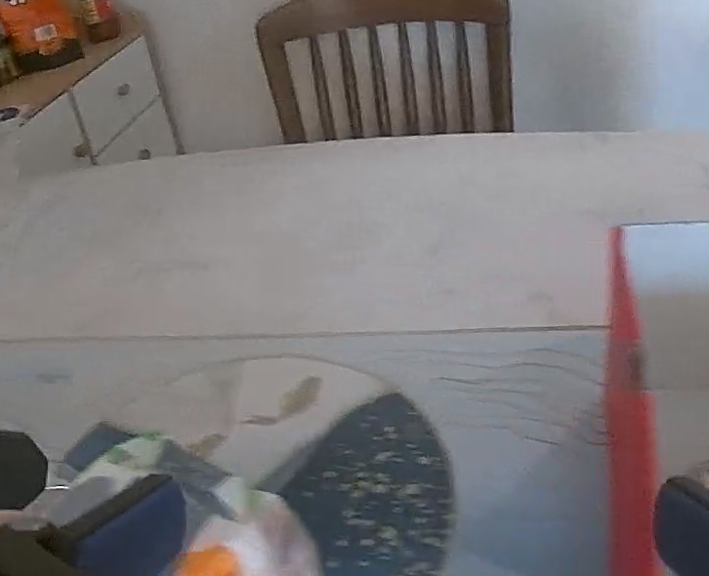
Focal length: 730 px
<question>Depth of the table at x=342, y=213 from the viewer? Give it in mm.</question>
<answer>608</answer>
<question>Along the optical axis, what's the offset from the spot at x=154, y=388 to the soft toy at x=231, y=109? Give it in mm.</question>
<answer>Not visible.</answer>
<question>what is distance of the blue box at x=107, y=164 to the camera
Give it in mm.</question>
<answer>Not found.</answer>
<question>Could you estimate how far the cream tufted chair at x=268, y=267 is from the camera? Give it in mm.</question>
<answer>Not in this picture.</answer>
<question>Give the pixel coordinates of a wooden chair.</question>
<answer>x=386, y=57</answer>
